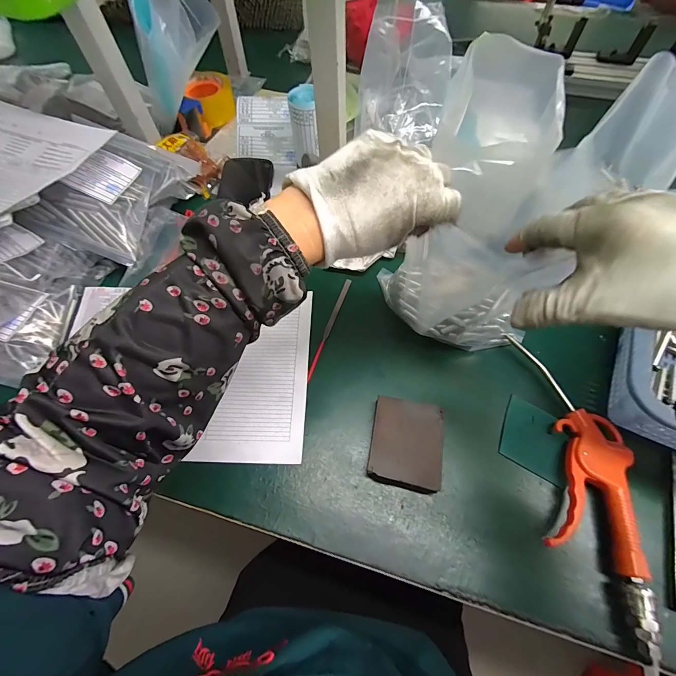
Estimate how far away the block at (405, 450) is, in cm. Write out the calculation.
Edges: (405, 400), (405, 488)
Actual size ~ 8.8 cm
Size in the image = 488 - 400 = 88 px
Focal length ~ 340 px
Distance from the camera = focal length * actual size / size in the image = 340 * 8.8 / 88 = 34.0 cm
